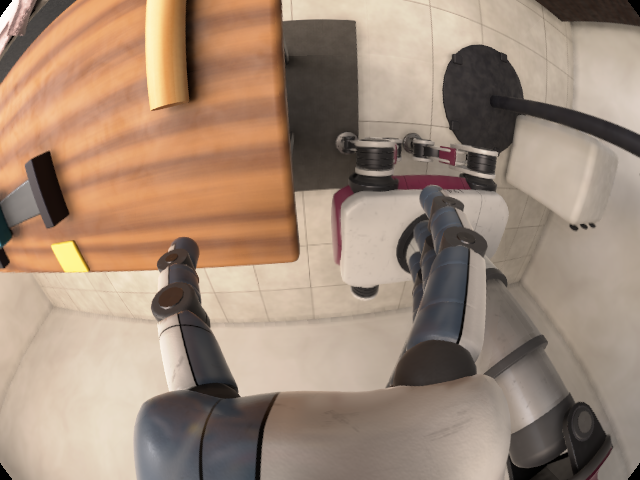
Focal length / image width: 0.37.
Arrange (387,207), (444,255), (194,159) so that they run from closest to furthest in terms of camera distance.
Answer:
(444,255), (194,159), (387,207)

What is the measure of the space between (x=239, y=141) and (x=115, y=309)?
2.154 m

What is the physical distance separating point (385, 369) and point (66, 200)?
1.461 meters

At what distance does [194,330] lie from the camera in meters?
0.071

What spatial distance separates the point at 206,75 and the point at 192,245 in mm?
152

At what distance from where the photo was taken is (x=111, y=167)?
18.1 cm

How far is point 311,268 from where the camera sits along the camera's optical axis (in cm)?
128.2

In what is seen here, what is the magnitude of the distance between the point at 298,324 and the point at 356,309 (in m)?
0.398

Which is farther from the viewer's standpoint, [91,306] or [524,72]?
[91,306]

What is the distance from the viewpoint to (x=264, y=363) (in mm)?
1237

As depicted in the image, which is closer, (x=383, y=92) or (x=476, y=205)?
(x=476, y=205)

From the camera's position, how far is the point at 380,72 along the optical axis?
0.771 metres

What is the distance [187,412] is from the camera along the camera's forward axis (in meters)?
0.031

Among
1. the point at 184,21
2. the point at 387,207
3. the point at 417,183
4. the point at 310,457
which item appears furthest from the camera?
the point at 417,183

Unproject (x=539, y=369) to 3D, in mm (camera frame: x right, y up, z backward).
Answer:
(304, -179, -187)

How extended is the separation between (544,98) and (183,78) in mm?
1768

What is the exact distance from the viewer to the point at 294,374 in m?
1.178

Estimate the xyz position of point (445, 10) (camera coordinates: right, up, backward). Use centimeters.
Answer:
(56.4, 103.1, -58.0)

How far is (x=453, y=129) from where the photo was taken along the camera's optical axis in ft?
2.898

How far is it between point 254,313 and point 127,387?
1.082 meters

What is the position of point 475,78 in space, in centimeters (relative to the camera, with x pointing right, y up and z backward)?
(72.0, 74.8, -73.7)

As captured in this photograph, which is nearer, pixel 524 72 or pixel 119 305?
pixel 524 72

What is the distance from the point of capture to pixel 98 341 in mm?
1188
